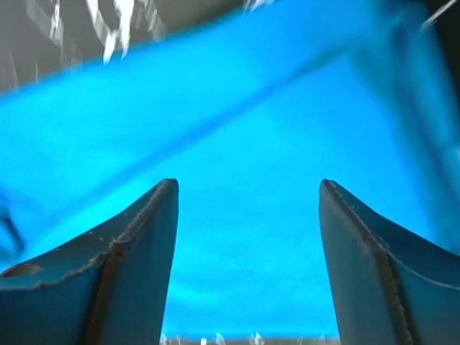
[request] How far must the arm move sideways so the gripper is aligned with the blue cloth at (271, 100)?
[reply] right: 1.2 cm
[request] Give the depth of the blue cloth relative to the camera.
[reply] 22.0 cm
